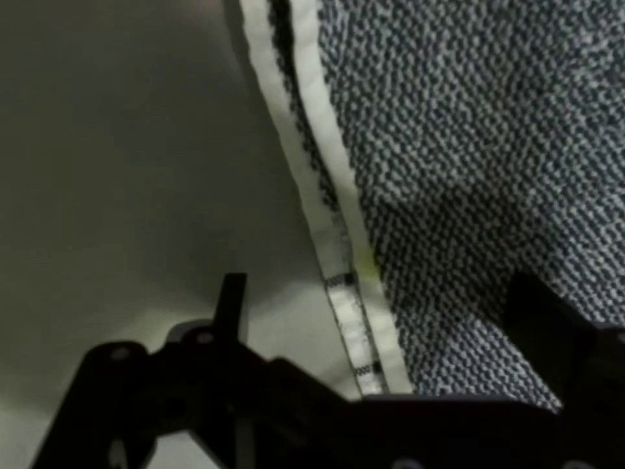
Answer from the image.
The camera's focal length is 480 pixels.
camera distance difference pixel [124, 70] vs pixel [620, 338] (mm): 23
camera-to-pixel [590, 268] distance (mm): 158
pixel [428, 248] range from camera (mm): 151
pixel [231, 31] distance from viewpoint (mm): 141
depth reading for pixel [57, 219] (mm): 155
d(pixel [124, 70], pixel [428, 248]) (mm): 108
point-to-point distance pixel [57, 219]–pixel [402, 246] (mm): 113
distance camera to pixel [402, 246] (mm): 150
